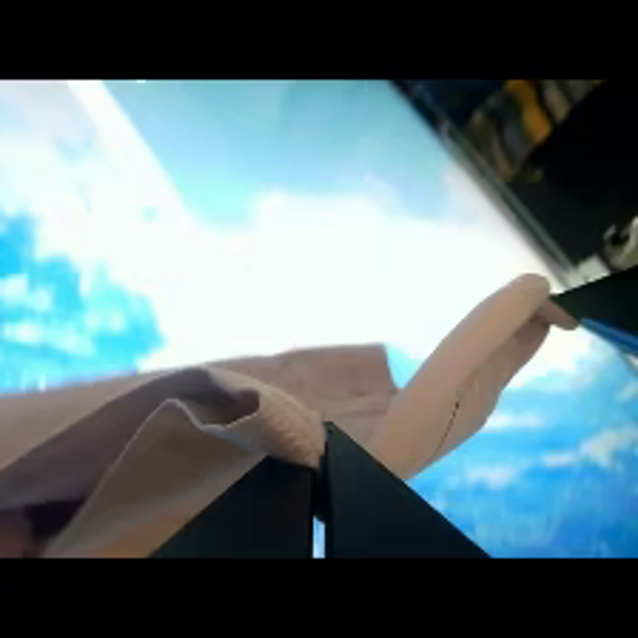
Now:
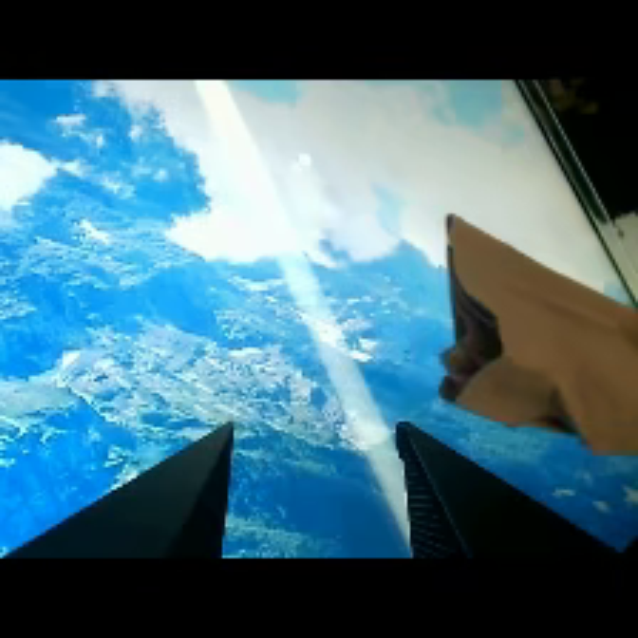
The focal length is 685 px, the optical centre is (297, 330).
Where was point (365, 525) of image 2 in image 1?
out of view
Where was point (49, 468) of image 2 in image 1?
out of view
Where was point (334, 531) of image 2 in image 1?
out of view
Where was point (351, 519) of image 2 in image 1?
out of view
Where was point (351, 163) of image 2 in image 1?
[326, 269]
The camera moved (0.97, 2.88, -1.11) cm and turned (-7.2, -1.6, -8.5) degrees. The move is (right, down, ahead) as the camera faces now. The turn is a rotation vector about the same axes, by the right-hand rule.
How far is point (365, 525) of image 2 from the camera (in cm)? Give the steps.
Match in image 1: out of view, so can't triangulate
Depth by eye ≈ 56.3 cm
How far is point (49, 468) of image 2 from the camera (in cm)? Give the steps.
Match in image 1: out of view, so can't triangulate
Depth by eye ≈ 43.4 cm
